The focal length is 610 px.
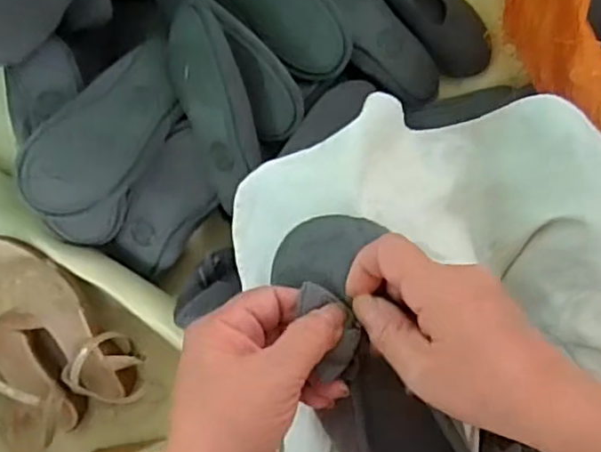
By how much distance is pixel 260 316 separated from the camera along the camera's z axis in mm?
340

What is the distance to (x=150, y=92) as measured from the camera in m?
0.789

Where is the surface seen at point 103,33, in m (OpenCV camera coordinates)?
(-0.233, -0.239, 0.902)

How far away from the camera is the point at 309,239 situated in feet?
1.165

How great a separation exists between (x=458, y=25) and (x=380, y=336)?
63.0 centimetres

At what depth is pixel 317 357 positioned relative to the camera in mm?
318

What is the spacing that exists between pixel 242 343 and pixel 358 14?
59.0 cm

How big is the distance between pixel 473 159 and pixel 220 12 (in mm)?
369

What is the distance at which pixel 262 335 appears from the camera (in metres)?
0.341

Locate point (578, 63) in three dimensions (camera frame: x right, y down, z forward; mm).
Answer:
(297, -175, 626)

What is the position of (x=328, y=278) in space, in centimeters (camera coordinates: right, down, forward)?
(1.8, 3.1, 35.3)

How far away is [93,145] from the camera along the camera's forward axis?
0.771m

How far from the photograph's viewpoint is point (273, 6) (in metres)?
0.775

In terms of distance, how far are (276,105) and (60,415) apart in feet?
1.565

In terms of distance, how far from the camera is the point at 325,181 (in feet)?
1.318

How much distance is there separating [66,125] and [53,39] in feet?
0.324

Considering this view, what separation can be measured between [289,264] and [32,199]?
468mm

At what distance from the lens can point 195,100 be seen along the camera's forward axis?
0.760 metres
